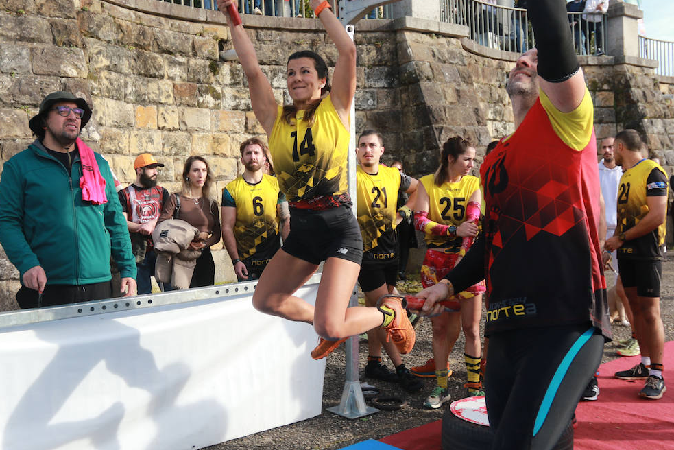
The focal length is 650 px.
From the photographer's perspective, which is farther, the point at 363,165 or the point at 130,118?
the point at 130,118

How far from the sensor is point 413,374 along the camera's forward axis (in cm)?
560

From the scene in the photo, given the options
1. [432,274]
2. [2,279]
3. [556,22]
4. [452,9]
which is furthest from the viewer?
[452,9]

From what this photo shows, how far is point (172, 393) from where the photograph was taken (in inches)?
151

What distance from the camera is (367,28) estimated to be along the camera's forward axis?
1254cm

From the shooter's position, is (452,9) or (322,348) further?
(452,9)

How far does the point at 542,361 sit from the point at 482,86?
1366cm

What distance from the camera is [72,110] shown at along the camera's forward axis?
403 cm

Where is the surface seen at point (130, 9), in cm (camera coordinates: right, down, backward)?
(-320, -335, -986)

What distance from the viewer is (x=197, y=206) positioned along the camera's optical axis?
618cm

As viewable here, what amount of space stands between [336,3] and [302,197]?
10197 mm

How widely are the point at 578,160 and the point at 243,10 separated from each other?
10541 millimetres

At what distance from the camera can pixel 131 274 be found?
14.0ft

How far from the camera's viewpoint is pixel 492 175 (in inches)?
96.0

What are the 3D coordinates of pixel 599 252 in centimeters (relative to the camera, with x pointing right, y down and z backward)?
(90, 9, -231)

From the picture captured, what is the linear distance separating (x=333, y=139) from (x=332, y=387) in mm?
2669

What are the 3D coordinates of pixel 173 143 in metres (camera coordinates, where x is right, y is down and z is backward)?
(-2.65, -1.32, -10.30)

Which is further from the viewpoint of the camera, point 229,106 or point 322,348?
point 229,106

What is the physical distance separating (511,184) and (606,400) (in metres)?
3.56

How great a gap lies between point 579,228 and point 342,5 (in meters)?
3.51

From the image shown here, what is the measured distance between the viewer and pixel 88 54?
354 inches

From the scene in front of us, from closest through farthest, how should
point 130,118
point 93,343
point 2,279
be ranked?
point 93,343 → point 2,279 → point 130,118

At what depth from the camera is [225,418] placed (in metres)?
4.13
